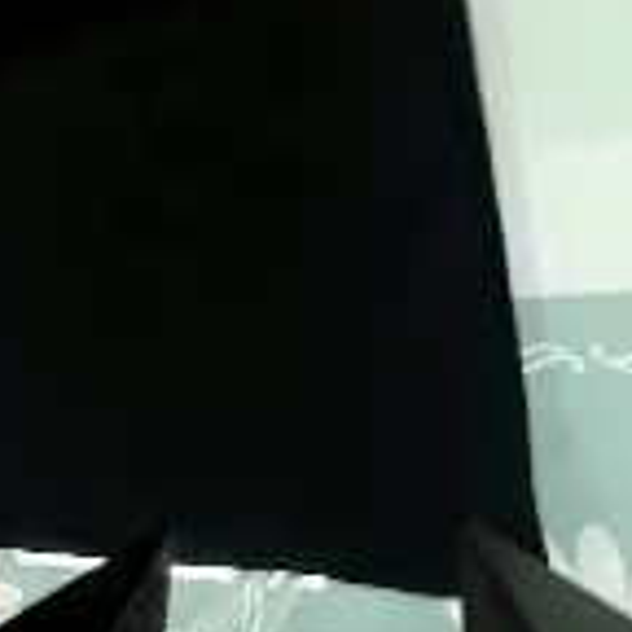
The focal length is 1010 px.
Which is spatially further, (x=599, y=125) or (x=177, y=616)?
(x=177, y=616)

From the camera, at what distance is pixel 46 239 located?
0.359 meters

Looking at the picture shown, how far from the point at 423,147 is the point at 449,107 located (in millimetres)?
14

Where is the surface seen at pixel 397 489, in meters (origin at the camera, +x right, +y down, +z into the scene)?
(0.027, 0.058, 0.333)

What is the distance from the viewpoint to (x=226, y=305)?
0.338 meters

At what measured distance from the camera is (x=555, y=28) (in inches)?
10.27

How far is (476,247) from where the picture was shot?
0.292 metres

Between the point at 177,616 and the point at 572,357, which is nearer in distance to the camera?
the point at 572,357

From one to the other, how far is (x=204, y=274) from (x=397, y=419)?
8.0cm

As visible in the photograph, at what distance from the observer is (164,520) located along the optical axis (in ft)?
1.263

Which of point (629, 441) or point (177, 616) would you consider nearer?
point (629, 441)

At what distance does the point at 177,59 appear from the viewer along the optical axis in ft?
1.009

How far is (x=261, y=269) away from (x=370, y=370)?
1.90 inches

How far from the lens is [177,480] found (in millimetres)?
375

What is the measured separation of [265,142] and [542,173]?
0.084 m

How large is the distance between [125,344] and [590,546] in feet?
0.572

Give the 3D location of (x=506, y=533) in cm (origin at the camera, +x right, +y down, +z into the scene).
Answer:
(6.1, 7.0, 32.0)

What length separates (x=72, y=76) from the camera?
32.5cm

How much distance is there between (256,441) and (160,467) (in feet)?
0.154

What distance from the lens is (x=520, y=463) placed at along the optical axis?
12.19 inches

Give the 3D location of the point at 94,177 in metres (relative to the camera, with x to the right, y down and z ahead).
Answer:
(-0.074, -0.046, 0.339)
